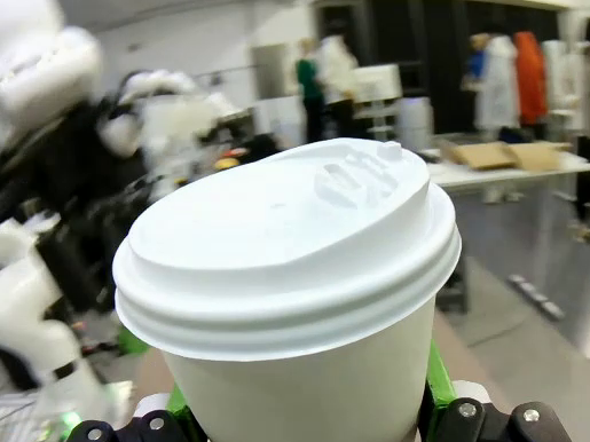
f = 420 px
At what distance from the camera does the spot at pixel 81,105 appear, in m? 0.24 meters.
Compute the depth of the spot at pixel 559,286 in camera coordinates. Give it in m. Estimated at 2.24 meters.
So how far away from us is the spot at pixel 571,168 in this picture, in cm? Roughly 161 centimeters from the viewpoint.
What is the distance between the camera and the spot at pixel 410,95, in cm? About 656 centimeters from the camera.
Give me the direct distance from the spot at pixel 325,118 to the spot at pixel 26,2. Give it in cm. Around 464 centimeters.
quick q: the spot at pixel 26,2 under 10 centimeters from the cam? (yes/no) No.
